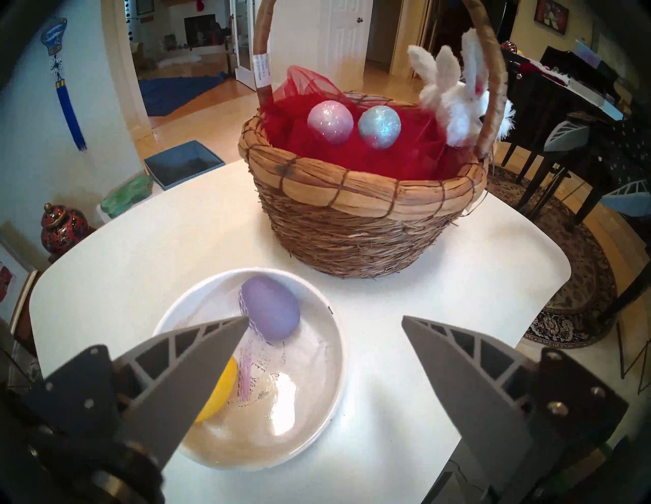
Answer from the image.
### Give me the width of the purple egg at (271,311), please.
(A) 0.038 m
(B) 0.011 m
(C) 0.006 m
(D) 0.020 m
A

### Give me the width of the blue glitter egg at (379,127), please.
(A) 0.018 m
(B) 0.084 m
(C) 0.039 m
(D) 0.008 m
C

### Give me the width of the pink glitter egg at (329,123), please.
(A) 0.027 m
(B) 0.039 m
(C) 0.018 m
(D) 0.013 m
B

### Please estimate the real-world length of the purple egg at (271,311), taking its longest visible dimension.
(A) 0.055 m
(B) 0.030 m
A

